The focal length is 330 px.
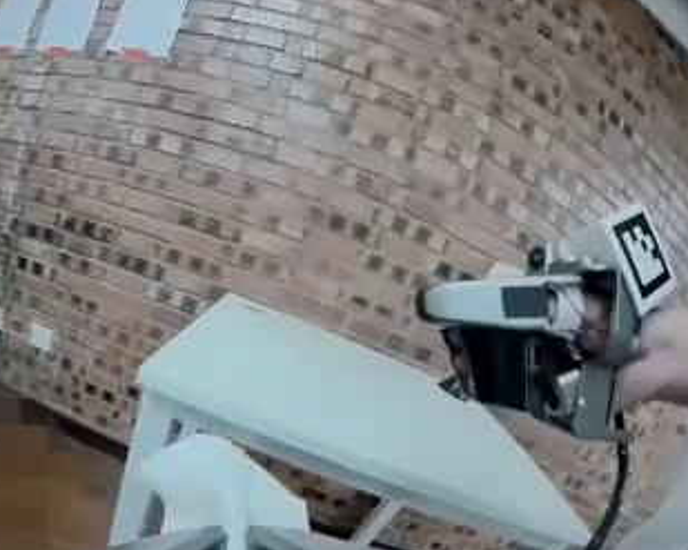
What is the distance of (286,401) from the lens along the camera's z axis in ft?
1.469

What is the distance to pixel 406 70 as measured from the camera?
95.1 centimetres

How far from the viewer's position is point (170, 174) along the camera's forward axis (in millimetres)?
888

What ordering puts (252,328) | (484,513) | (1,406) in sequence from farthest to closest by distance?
1. (1,406)
2. (252,328)
3. (484,513)

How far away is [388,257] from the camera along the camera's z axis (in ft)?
3.252

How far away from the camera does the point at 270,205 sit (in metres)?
0.936

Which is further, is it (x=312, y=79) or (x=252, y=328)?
(x=312, y=79)

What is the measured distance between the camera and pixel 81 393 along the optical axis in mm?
898

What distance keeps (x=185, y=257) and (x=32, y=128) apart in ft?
2.350

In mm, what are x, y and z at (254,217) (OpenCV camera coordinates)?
(-237, -167, 933)

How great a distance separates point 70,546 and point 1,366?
803 mm

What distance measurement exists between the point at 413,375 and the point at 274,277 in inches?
18.29

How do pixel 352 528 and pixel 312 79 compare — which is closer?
pixel 312 79

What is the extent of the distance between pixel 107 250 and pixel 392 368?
0.905 metres

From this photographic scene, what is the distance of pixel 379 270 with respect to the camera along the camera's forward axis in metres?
0.992

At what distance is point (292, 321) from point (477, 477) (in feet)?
1.914

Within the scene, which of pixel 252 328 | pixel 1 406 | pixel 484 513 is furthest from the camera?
pixel 1 406

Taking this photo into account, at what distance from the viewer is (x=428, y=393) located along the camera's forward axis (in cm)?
82.3

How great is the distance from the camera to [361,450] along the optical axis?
1.352ft

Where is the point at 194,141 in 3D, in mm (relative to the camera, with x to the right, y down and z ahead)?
(-390, -395, 890)

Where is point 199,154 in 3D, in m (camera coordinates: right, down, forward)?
(-0.380, -0.355, 0.896)

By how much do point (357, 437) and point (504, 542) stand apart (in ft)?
4.431

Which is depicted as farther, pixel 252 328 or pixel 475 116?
pixel 475 116
